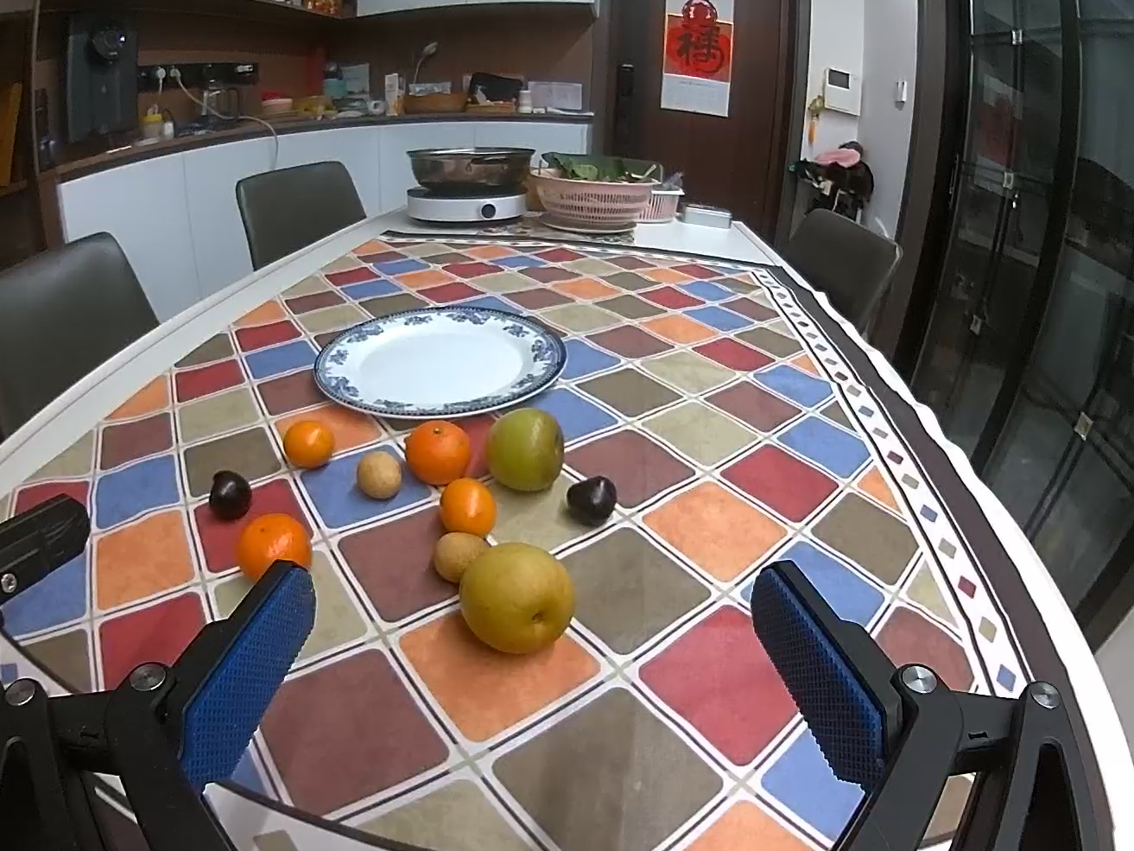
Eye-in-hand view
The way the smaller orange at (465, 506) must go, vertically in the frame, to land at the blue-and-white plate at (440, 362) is up.
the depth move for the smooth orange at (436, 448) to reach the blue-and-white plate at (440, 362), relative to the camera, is farther
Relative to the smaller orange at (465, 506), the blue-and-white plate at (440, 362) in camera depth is farther.
